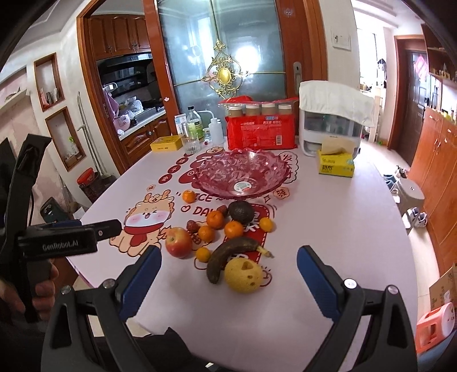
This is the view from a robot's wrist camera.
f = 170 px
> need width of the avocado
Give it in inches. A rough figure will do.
Around 3 in, I'd say.
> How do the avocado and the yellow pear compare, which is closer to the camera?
Going with the yellow pear.
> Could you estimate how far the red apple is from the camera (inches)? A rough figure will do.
I'd estimate 14 in.
